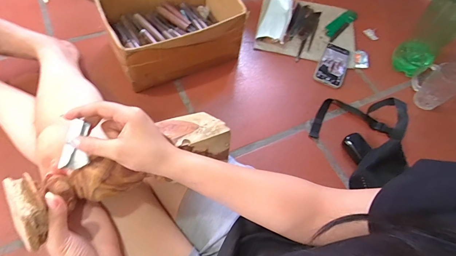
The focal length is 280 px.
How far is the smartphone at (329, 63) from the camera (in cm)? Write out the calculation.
Edge pixels: (340, 47), (325, 84)
Physical span across the view ≈ 12.0 cm
Apparent span = √((340 − 325)² + (84 − 47)²) = 40 px
Distance = focal length × physical span ÷ apparent span = 280 × 12.0 ÷ 40 = 84.0 cm
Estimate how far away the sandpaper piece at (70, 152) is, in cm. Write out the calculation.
Edge pixels: (85, 121), (71, 170)
Physical span across the view ≈ 6.2 cm
Apparent span = √((85 − 71)² + (170 − 121)²) = 51 px
Distance = focal length × physical span ÷ apparent span = 280 × 6.2 ÷ 51 = 34.0 cm
